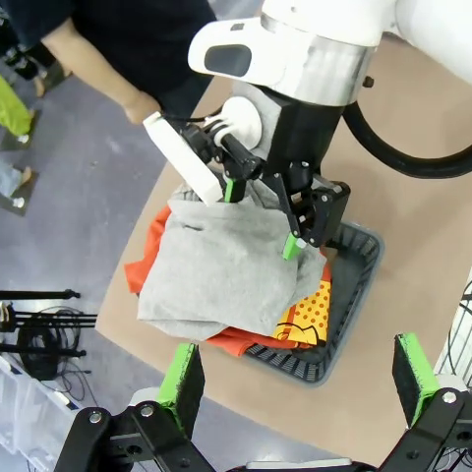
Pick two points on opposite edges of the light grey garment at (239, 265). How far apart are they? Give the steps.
Physical size ≈ 19.7 cm
Edge pixels: (161, 242), (316, 289)
Apparent size = √((316 - 161)² + (289 - 242)²) = 162 px
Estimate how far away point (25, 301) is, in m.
1.637
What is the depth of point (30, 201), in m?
1.733
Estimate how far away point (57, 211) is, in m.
1.683
